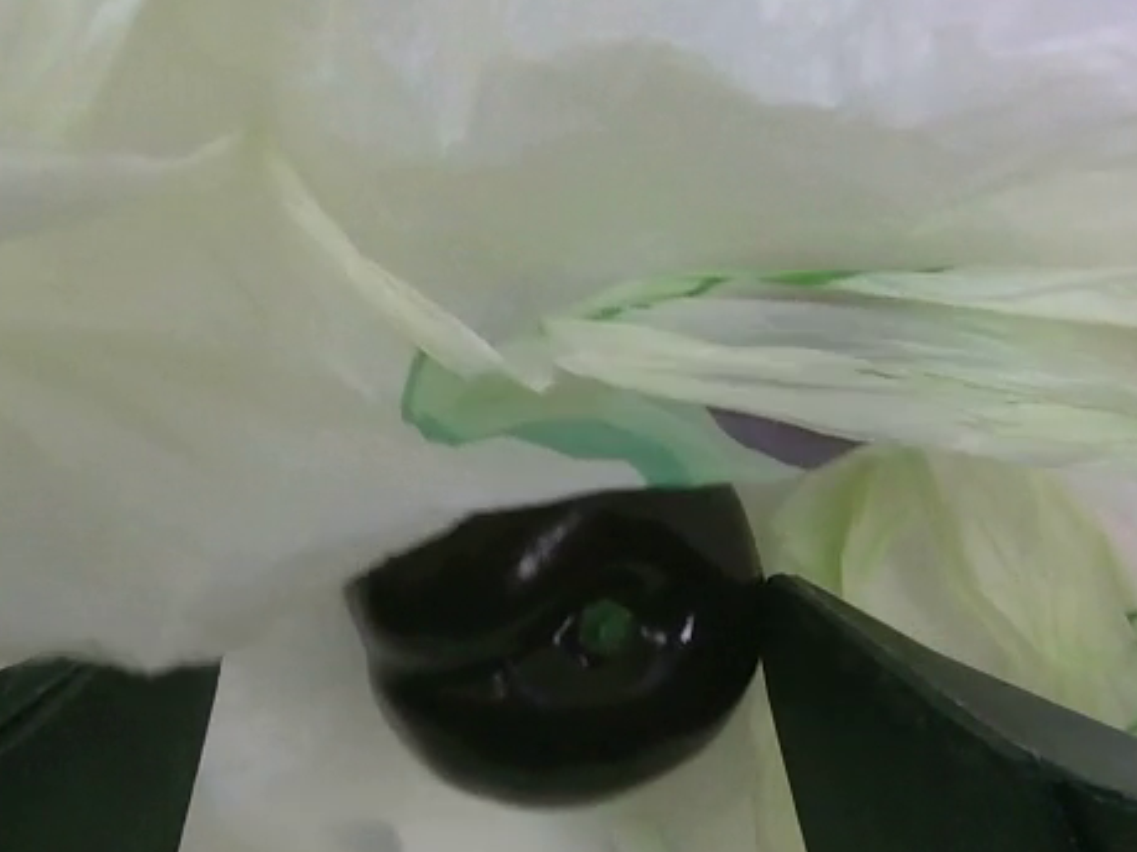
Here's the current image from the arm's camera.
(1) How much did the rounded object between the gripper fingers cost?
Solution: I can't tell what it cost from the photo.
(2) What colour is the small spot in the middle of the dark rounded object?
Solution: The small spot is green.
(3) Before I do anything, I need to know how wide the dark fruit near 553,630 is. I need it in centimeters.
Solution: approx. 5.8 cm
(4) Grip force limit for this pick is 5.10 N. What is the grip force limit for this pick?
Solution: The grip force limit is 5.10 N.
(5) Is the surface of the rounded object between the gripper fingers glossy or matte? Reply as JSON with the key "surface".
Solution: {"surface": "glossy"}
